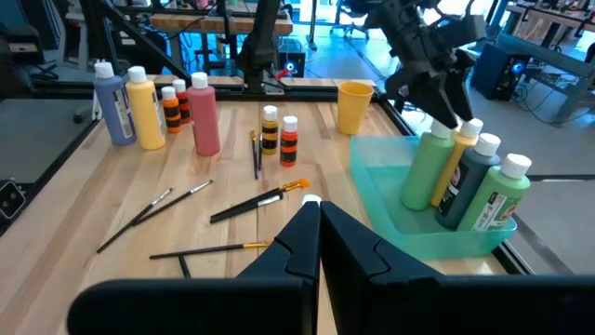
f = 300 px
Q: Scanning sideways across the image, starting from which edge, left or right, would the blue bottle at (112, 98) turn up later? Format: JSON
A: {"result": "right"}
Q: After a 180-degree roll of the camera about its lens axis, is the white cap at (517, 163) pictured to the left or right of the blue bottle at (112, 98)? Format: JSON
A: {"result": "left"}
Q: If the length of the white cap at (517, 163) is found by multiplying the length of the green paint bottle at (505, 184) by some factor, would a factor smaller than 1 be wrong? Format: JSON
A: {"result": "no"}
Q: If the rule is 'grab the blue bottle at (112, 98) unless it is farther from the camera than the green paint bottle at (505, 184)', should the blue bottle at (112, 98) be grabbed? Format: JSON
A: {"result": "no"}
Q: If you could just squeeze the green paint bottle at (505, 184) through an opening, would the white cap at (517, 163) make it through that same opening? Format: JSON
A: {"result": "yes"}
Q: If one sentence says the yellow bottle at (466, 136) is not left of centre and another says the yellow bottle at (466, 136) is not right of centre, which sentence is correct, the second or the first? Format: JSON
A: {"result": "the first"}
